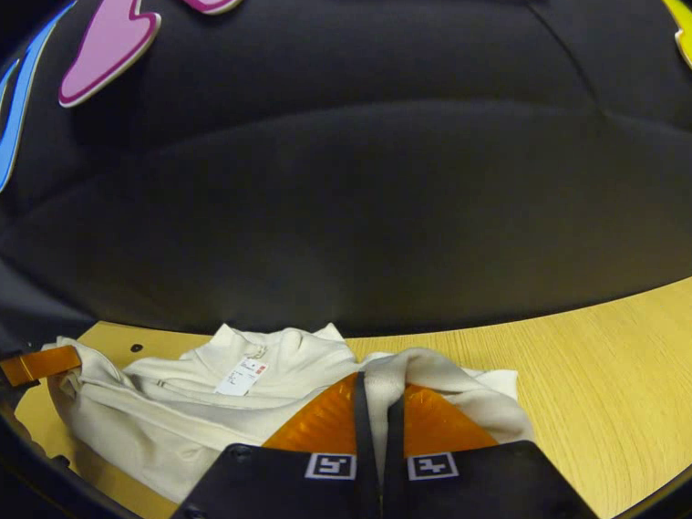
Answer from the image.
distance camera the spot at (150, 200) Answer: roughly 8.1 in
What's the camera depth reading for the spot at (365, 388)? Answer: roughly 4.6 in
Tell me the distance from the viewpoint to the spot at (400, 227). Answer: roughly 8.1 in
